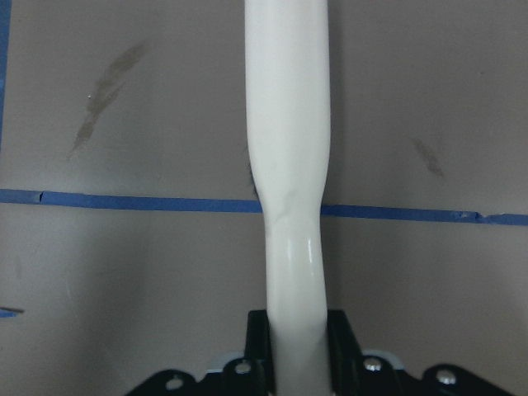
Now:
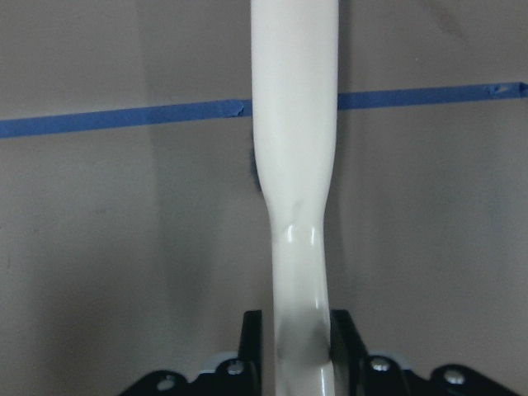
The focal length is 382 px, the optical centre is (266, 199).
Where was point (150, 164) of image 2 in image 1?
[216, 240]
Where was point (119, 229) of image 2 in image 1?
[187, 284]
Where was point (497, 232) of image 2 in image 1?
[446, 314]
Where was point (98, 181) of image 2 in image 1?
[177, 248]
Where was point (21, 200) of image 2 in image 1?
[120, 255]
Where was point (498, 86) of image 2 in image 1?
[461, 213]
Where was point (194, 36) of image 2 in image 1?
hidden
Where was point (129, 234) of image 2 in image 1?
[194, 288]
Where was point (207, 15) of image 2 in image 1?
hidden
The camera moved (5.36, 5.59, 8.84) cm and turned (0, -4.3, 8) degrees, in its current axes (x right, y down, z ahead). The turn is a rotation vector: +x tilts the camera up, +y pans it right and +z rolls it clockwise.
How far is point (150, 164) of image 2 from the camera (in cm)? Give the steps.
Same point in image 1: (216, 240)
Lens distortion: small
Corrected for the turn = (216, 240) rotated by (0, 4.3, -8) degrees = (251, 244)
Parallax in x = 251 − 150 = 101 px
Pixels from centre = 251 − 266 = -15 px
Depth = (focal length × move right − pixels from centre × move ahead) ÷ parallax = (382 × 5.36 − (-15) × 8.84) ÷ 101 = (2047.52 − (-132.6)) ÷ 101 = 2180.12 ÷ 101 = 21.6 cm
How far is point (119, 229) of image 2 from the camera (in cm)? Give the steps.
Same point in image 1: (187, 284)
Lens distortion: small
Corrected for the turn = (187, 284) rotated by (0, 4.3, -8) degrees = (229, 291)
Parallax in x = 229 − 119 = 110 px
Pixels from centre = 229 − 266 = -37 px
Depth = (focal length × move right − pixels from centre × move ahead) ÷ parallax = (382 × 5.36 − (-37) × 8.84) ÷ 110 = (2047.52 − (-327.08)) ÷ 110 = 2374.6 ÷ 110 = 21.6 cm
